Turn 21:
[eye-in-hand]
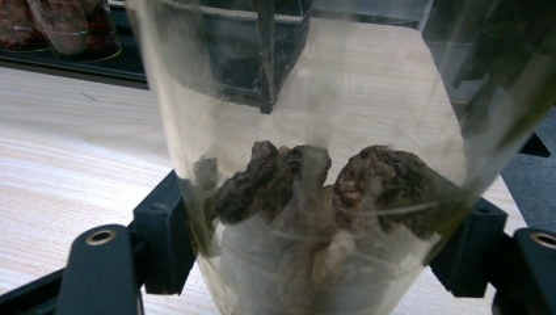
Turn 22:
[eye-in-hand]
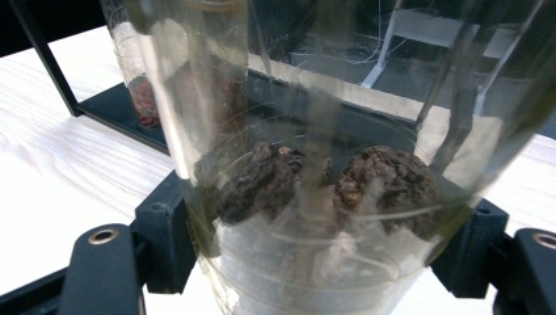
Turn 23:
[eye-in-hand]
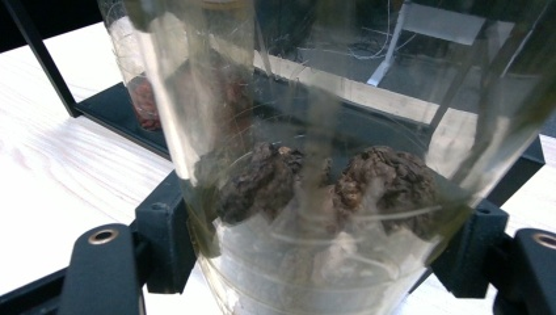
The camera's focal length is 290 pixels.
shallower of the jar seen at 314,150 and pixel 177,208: the jar seen at 314,150
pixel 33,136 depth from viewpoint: 30.9 cm
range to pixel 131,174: 27.9 cm
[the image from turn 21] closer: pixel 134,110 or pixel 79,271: pixel 79,271
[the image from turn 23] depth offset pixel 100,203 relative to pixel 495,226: 18.4 cm
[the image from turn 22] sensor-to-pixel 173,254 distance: 7.1 cm
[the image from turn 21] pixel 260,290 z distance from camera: 6.9 cm
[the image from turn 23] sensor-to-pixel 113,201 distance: 25.4 cm
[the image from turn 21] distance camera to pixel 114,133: 22.3 cm
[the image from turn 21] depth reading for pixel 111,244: 6.1 cm
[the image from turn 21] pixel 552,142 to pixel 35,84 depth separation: 100.1 cm
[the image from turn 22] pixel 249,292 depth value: 7.1 cm
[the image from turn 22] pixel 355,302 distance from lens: 6.8 cm
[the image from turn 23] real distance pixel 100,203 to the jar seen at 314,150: 26.6 cm
